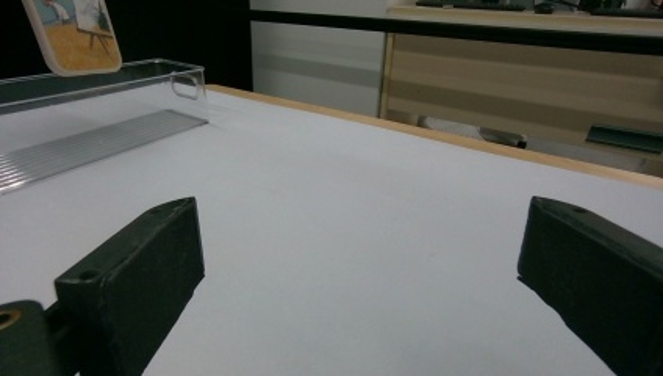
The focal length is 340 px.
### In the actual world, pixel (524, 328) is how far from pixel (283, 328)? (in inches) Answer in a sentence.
The actual distance between pixel (524, 328) and pixel (283, 328) is close to 5.3 in.

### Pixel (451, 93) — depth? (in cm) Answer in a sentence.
Seen from the camera, pixel (451, 93) lies at a depth of 141.1 cm.

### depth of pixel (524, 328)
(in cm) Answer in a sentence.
The estimated depth of pixel (524, 328) from the camera is 19.0 cm.

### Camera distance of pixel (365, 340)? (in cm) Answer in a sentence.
In this image, the depth of pixel (365, 340) is roughly 18.2 cm.

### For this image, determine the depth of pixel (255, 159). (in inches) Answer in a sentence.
Along the camera's viewing axis, pixel (255, 159) is 14.8 in out.

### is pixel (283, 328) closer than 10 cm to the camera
no

